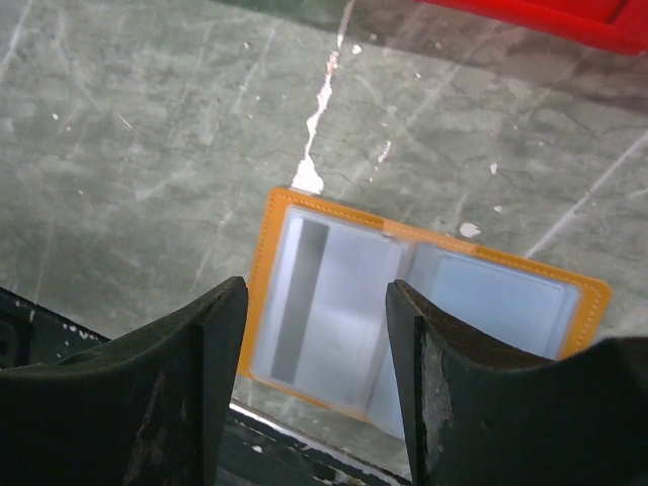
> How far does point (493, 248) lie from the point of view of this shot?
0.179 meters
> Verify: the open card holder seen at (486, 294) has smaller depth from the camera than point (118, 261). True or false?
true
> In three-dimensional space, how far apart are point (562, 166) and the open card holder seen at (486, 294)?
0.063 meters
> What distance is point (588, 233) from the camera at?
0.169 meters
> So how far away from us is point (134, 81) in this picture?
0.209 meters
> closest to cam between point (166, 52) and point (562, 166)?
point (562, 166)
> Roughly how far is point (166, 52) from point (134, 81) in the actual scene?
0.025 meters
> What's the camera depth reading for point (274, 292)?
0.206 meters
